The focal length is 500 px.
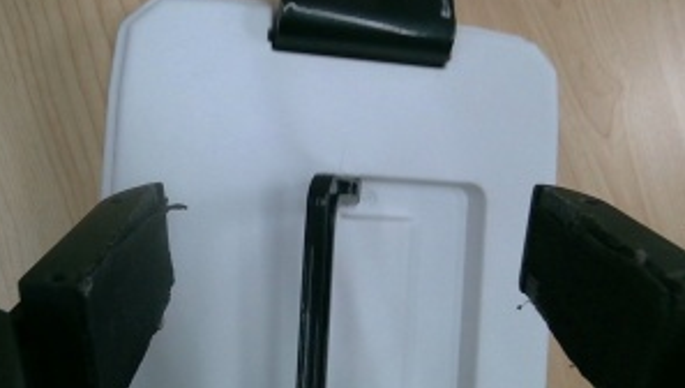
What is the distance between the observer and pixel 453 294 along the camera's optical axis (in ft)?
0.679

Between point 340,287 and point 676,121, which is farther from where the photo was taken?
point 676,121

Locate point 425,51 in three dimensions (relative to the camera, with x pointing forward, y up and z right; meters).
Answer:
(0.190, 0.053, 0.031)

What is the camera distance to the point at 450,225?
20.5cm

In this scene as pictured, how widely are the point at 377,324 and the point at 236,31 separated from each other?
121 millimetres

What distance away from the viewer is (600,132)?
0.820 feet

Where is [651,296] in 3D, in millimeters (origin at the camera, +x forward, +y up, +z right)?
(69, -14, 41)

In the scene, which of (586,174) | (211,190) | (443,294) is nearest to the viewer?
(211,190)

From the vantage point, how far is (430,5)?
0.614ft

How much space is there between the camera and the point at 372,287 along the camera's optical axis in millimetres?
195

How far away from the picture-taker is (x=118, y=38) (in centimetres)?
17.1

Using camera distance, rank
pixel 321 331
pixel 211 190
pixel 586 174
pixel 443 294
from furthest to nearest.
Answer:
pixel 586 174
pixel 443 294
pixel 211 190
pixel 321 331

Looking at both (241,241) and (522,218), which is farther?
(522,218)

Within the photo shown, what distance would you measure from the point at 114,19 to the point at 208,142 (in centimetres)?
6.8

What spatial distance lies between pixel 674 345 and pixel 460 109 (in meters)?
0.142

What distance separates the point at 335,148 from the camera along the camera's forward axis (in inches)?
7.34

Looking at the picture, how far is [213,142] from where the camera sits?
6.88 inches

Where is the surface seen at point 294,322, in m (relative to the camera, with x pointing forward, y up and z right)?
(0.184, -0.047, -0.018)

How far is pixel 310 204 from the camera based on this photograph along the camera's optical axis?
0.156 m

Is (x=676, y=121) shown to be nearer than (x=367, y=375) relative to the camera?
No

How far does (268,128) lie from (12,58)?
10.3 cm

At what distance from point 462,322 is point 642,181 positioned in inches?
4.89

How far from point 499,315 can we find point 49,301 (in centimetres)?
18.0
